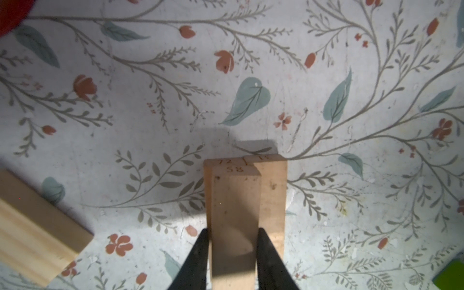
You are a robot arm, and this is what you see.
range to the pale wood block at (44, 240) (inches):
3.5
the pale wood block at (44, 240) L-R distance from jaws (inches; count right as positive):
-4.0
